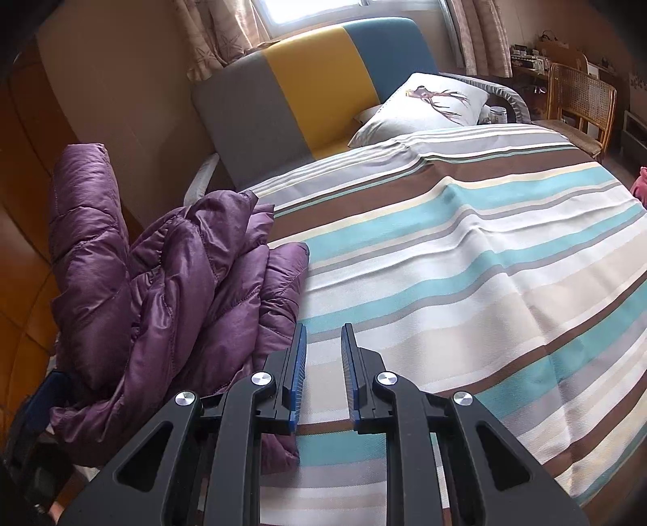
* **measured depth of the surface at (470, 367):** 139 mm
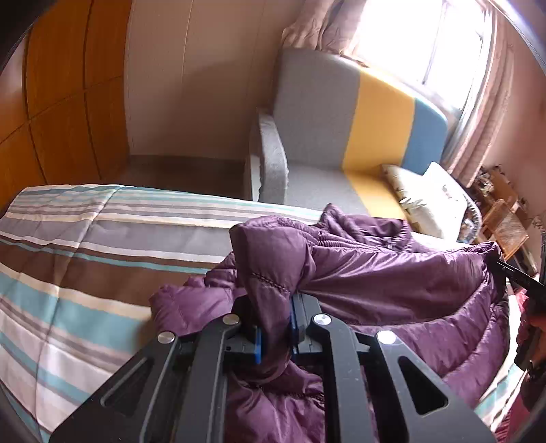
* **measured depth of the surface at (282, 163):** 518 mm
